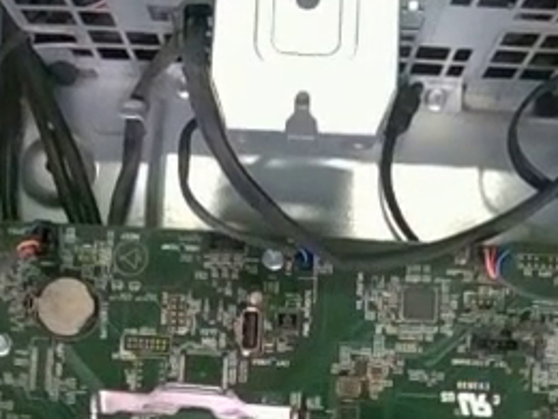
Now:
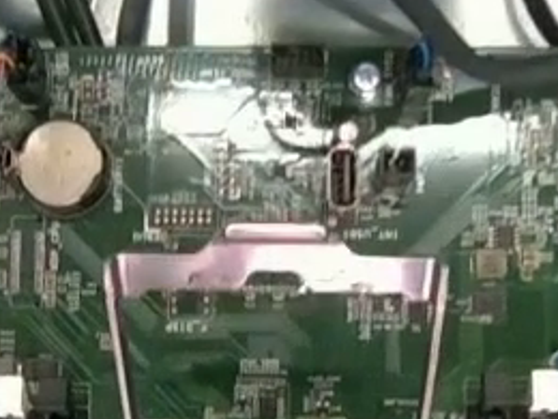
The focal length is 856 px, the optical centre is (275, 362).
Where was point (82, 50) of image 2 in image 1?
[85, 226]
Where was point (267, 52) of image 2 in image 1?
[208, 236]
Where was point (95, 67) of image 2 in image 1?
[93, 239]
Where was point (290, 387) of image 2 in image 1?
out of view
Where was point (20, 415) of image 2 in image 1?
out of view
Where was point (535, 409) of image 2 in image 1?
out of view
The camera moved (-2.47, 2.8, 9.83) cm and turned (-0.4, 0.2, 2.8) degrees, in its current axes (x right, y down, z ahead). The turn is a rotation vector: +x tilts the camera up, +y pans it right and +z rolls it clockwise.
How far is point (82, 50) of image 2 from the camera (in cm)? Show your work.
Match in image 1: (85, 226)
Lens distortion: small
Corrected for the turn = (85, 226) rotated by (0.4, -0.2, -2.8) degrees = (75, 229)
Shift in y = 229 - 50 = 179 px
Pixels from centre = 229 - 362 = -133 px
Depth = (focal length * move down - pixels from centre * move ahead) / shift = (856 * 2.8 - (-133) * 9.83) / 179 = (2396.8 - (-1307.39)) / 179 = 3704.19 / 179 = 20.7 cm
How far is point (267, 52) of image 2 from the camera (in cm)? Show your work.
Match in image 1: (208, 236)
Lens distortion: small
Corrected for the turn = (208, 236) rotated by (0.4, -0.2, -2.8) degrees = (199, 233)
Shift in y = 233 - 52 = 181 px
Pixels from centre = 233 - 362 = -129 px
Depth = (focal length * move down - pixels from centre * move ahead) / shift = (856 * 2.8 - (-129) * 9.83) / 181 = (2396.8 - (-1268.07)) / 181 = 3664.87 / 181 = 20.2 cm
